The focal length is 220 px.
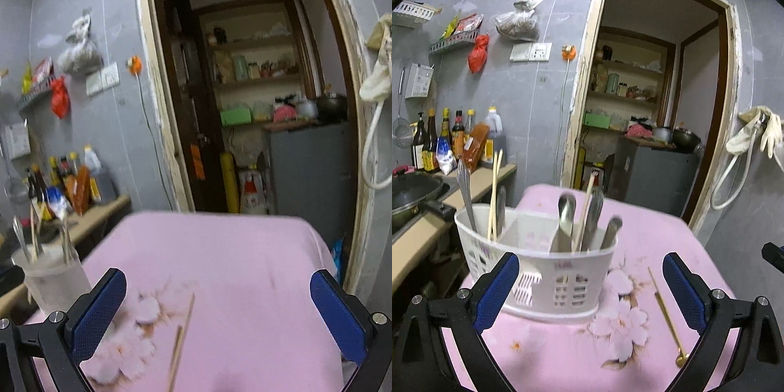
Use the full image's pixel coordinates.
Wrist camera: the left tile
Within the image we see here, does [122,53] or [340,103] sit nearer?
[122,53]

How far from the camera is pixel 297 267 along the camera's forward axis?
309 mm

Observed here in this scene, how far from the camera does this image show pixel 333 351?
0.17 metres

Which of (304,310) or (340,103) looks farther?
(340,103)

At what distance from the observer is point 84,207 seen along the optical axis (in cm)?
82.2

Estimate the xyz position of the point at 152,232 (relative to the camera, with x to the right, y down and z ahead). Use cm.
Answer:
(-10.7, 8.7, 52.4)

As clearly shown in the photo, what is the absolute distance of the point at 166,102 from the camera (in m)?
0.76

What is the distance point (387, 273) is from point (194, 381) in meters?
0.89

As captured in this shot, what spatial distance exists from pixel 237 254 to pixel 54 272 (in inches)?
11.78

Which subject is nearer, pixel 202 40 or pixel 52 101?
pixel 52 101

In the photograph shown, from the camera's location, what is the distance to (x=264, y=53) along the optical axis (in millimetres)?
1628

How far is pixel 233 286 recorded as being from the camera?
0.31 metres

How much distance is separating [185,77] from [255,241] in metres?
1.34

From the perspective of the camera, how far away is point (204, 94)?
57.99 inches

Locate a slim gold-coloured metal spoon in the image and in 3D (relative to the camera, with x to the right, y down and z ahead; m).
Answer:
(175, 362), at (-0.030, 0.196, 0.207)

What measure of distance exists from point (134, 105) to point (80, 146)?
34.2cm

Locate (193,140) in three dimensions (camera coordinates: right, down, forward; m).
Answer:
(-0.020, -0.380, 1.467)

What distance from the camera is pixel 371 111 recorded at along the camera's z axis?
516 millimetres
